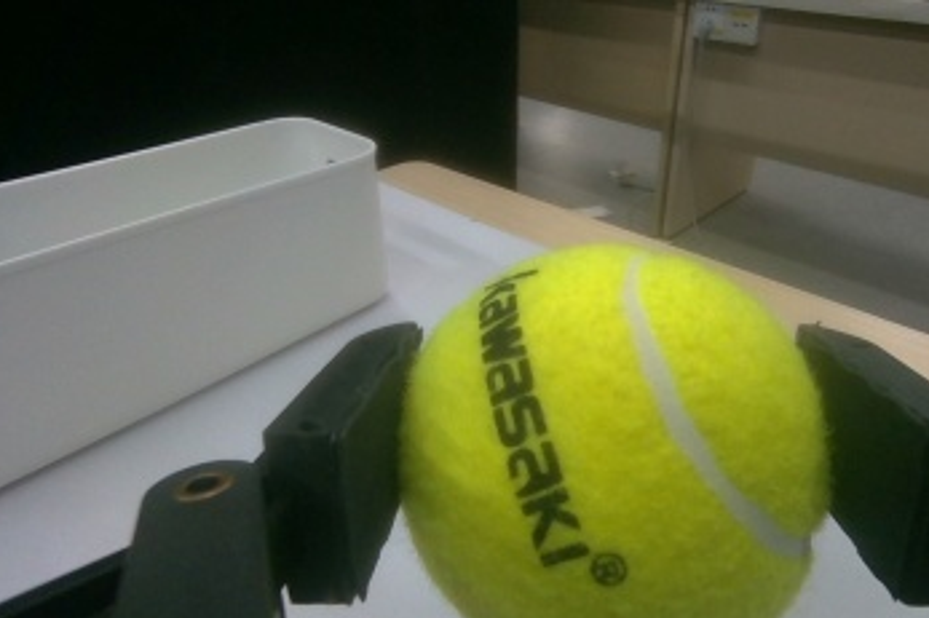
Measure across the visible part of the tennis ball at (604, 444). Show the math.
Actual size ≈ 6.0 cm
Edges: (402, 444), (825, 444)
Size in the image = 825 − 402 = 423 px
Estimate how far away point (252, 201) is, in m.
0.271
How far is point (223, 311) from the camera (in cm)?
28.2
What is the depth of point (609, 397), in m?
0.070
